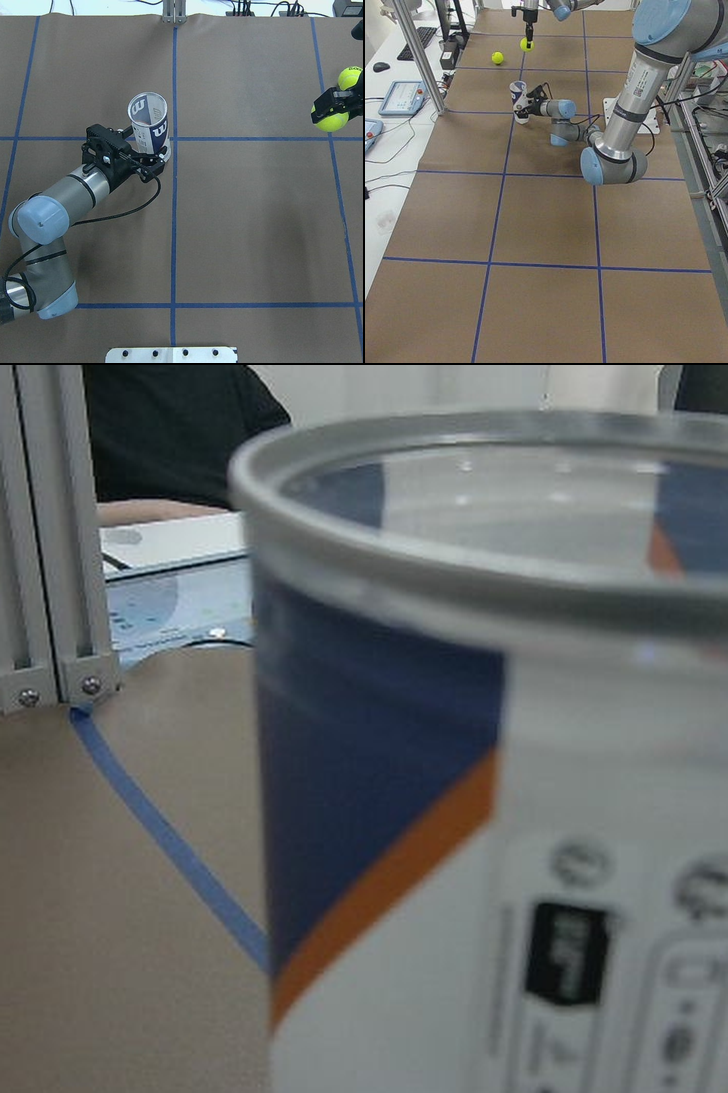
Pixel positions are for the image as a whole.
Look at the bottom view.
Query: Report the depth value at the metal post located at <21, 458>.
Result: 0.467 m
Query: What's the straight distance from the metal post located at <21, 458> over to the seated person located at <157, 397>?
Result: 1.217 m
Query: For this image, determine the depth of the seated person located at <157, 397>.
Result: 1.597 m
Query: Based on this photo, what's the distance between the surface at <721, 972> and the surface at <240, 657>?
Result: 0.489 m
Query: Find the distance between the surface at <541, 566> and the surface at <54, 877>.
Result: 0.330 m
